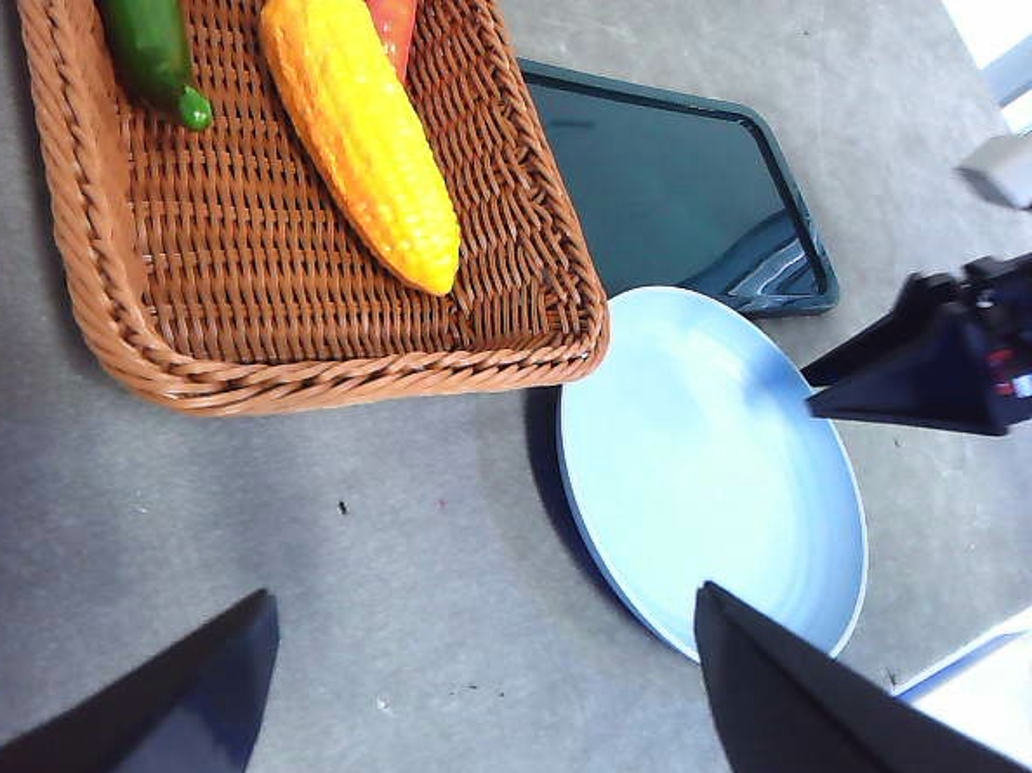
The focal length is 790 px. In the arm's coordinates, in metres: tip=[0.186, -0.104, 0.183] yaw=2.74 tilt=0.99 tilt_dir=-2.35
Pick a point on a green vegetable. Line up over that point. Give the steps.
Green vegetable: at (153, 52)
Going straight down, the gripper lands at: (234, 751)
Error right in the picture ≈ -0.079 m
Error up in the picture ≈ 0.225 m
Picture right, in the arm's axes = (cos(yaw), sin(yaw)) = (cos(2.74), sin(2.74)) = (-0.920, 0.391)
Picture up, in the arm's axes = (-sin(yaw), cos(yaw)) = (-0.391, -0.920)
Move = error right · picture right + error up · picture up = -0.079 · (-0.920, 0.391) + 0.225 · (-0.391, -0.920) = (-0.015, -0.238) m
Target = tip + move = (0.186, -0.104) + (-0.015, -0.238) = (0.171, -0.342) m
Distance to move = √((-0.015)² + (-0.238)²) = 0.238 m
Lined up before the move (within 0.02 m)? 0.238 ≥ 0.02, so no
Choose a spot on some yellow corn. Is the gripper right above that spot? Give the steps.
Yellow corn: at (363, 139)
Going straight down, the gripper lands at: (234, 751)
Error right in the picture ≈ -0.001 m
Error up in the picture ≈ 0.212 m
Picture right, in the arm's axes = (cos(yaw), sin(yaw)) = (cos(2.74), sin(2.74)) = (-0.920, 0.391)
Picture up, in the arm's axes = (-sin(yaw), cos(yaw)) = (-0.391, -0.920)
Move = error right · picture right + error up · picture up = -0.001 · (-0.920, 0.391) + 0.212 · (-0.391, -0.920) = (-0.082, -0.195) m
Target = tip + move = (0.186, -0.104) + (-0.082, -0.195) = (0.104, -0.299) m
Distance to move = √((-0.082)² + (-0.195)²) = 0.212 m
Lined up (within 0.02 m)? 0.212 ≥ 0.02, so no
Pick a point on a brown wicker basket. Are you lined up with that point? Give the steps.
Brown wicker basket: at (96, 263)
Going straight down, the gripper lands at: (234, 751)
Error right in the picture ≈ -0.074 m
Error up in the picture ≈ 0.112 m
Picture right, in the arm's axes = (cos(yaw), sin(yaw)) = (cos(2.74), sin(2.74)) = (-0.920, 0.391)
Picture up, in the arm's axes = (-sin(yaw), cos(yaw)) = (-0.391, -0.920)
Move = error right · picture right + error up · picture up = -0.074 · (-0.920, 0.391) + 0.112 · (-0.391, -0.920) = (0.024, -0.132) m
Target = tip + move = (0.186, -0.104) + (0.024, -0.132) = (0.210, -0.236) m
Distance to move = √(0.024² + (-0.132)²) = 0.134 m
Lined up (within 0.02 m)? 0.134 ≥ 0.02, so no
